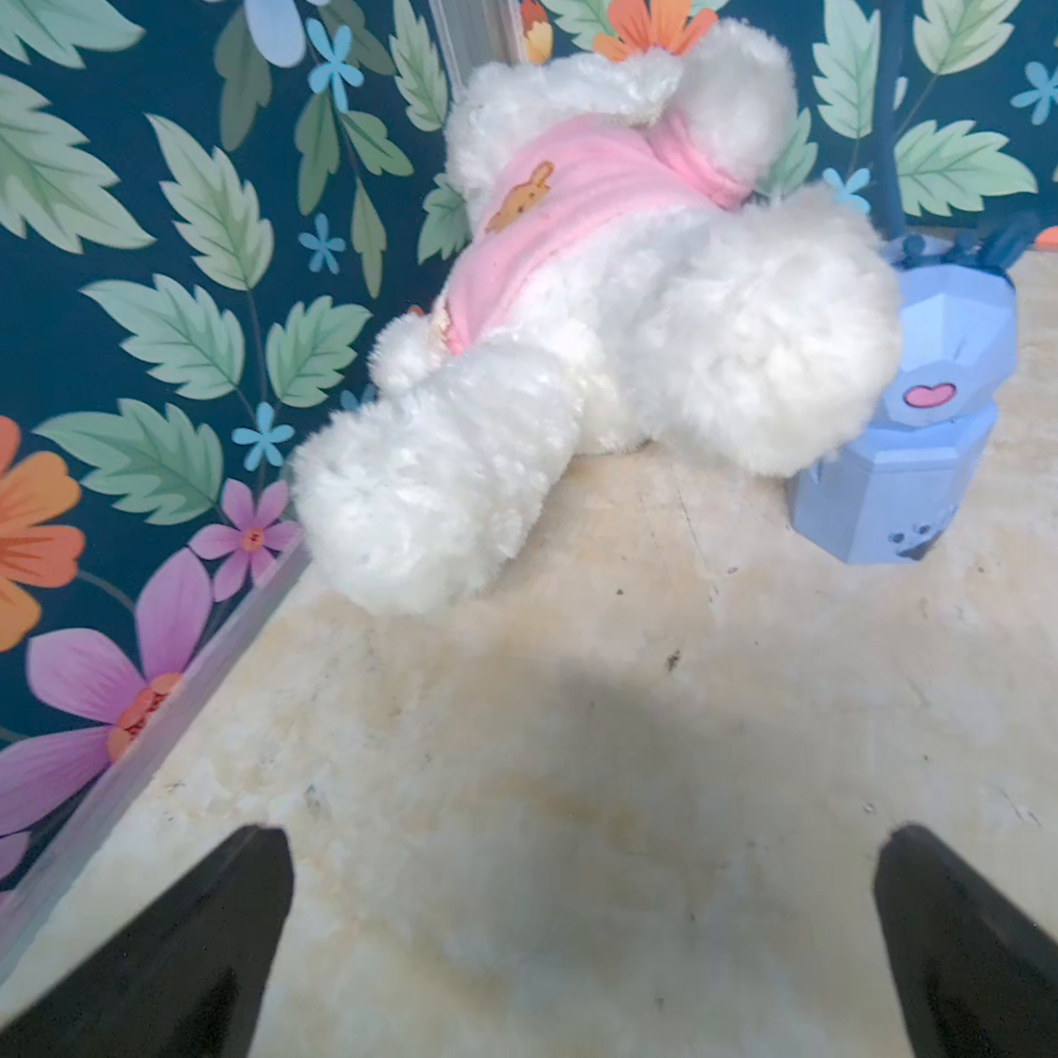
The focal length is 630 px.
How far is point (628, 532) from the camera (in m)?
0.259
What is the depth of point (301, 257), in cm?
33.3
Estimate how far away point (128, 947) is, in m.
0.060
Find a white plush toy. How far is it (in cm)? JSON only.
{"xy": [642, 313], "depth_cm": 17.1}
